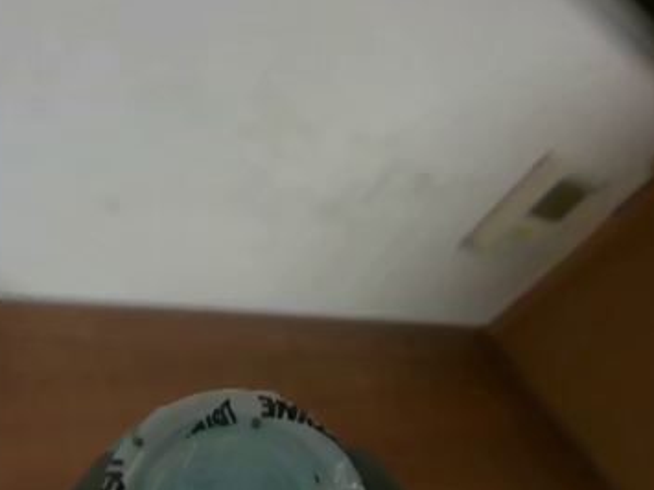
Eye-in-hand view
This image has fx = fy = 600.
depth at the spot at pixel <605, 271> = 32.0 inches
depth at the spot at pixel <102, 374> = 16.3 inches
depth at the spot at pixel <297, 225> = 20.7 inches
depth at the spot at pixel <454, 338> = 32.5 inches
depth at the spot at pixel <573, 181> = 27.7 inches
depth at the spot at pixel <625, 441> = 30.4 inches
